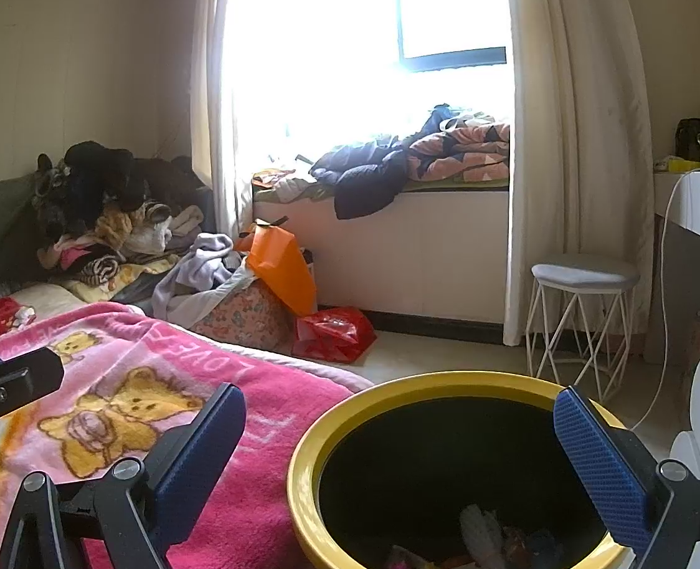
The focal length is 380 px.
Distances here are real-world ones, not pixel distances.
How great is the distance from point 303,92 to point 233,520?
9.193 ft

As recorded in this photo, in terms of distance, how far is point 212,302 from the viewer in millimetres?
1526

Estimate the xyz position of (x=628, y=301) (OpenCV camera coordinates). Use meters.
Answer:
(0.856, 0.054, 0.952)

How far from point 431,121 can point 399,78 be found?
0.851 metres

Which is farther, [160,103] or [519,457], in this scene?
[160,103]

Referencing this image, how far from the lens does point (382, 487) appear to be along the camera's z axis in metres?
0.359

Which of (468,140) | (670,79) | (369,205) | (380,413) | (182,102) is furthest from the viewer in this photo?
(182,102)

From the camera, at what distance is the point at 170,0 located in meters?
2.100

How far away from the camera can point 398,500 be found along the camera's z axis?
1.224 ft

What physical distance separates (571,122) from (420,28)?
1453 mm

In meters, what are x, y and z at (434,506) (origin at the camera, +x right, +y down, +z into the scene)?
(0.090, 0.258, 0.381)

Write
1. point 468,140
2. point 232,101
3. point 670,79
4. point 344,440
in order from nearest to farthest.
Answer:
point 344,440 → point 670,79 → point 468,140 → point 232,101

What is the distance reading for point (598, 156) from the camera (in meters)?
1.044

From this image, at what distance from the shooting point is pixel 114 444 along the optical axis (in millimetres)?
332

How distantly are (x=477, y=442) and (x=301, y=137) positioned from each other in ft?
8.322

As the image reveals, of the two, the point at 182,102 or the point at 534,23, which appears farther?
the point at 182,102

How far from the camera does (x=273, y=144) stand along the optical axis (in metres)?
2.376

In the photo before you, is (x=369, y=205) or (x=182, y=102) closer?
(x=369, y=205)

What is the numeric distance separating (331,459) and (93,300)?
1667mm

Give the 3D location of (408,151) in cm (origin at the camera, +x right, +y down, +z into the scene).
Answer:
(23.8, -56.3, 152.9)

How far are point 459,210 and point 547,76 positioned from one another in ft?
2.093

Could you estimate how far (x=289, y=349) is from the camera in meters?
1.718

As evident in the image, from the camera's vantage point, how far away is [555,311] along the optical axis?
1.089 m
